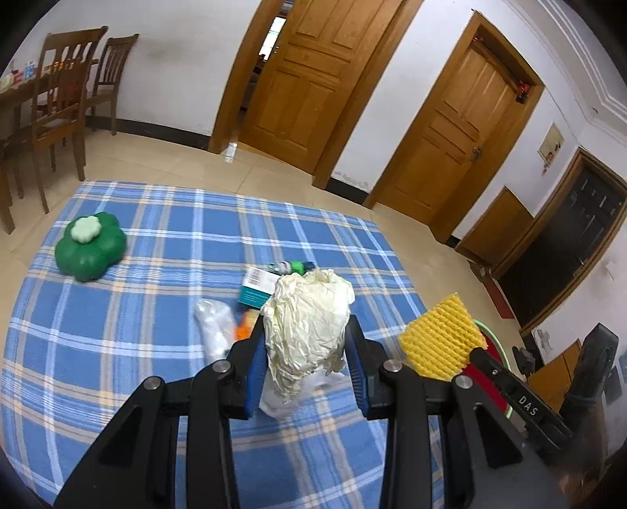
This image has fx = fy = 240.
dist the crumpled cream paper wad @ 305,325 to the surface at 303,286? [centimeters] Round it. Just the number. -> 2
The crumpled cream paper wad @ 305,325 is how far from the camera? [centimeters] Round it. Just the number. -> 10
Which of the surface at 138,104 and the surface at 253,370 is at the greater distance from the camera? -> surface at 138,104
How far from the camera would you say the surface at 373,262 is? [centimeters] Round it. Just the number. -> 39
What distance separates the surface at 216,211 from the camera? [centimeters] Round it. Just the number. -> 33
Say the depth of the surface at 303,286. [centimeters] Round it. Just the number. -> 11
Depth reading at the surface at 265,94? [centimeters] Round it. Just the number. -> 166
